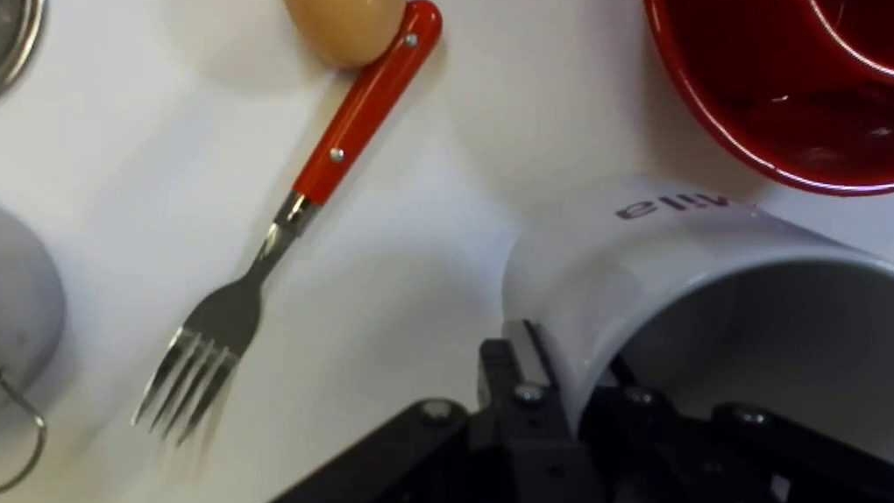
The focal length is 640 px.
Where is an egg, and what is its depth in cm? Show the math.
Location: (347, 11)
Edge pixels: (294, 24), (400, 24)
Size in pixels = 400 - 294 = 106 px
Actual size ~ 3.6 cm
Depth = focal length * actual size / size in pixels = 640 * 3.6 / 106 = 21.7 cm
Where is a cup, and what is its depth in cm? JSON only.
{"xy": [752, 314], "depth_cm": 20.7}
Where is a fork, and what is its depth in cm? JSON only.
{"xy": [210, 340], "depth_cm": 25.6}
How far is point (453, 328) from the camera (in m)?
0.270
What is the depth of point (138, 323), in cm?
25.5
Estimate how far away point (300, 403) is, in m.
0.267
